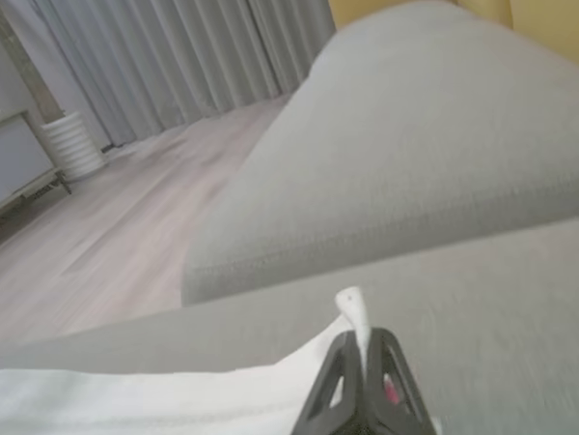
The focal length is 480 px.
Q1. How much farther than the spot at <357, 54> is the spot at <45, 40> from the camera?
Options: 7.7 ft | 4.1 ft | 2.2 ft
A1. 7.7 ft

Q2. How much farther than the spot at <527, 424> is the spot at <276, 139> from the camera?
Options: 1.3 ft | 2.2 ft
A2. 2.2 ft

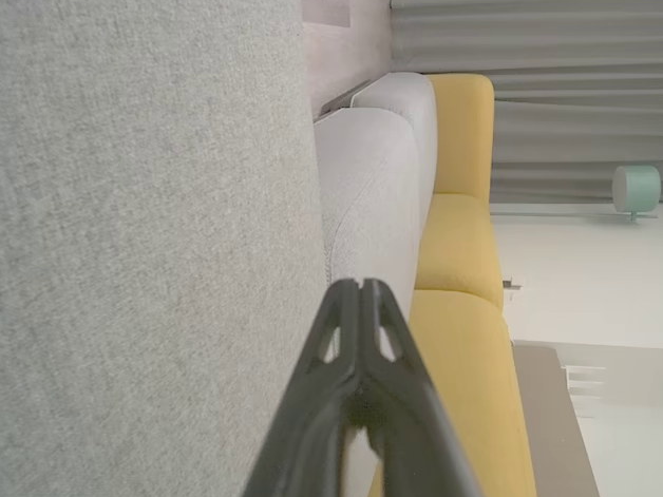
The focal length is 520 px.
Q3. How much farther than the spot at <359, 256> is the spot at <517, 425> from the camera?
Options: 2.5 ft | 1.4 ft
A3. 1.4 ft

Q4. How much farther than the spot at <484, 445> is the spot at <416, 62> from the camera?
Options: 7.6 ft | 4.6 ft
A4. 7.6 ft

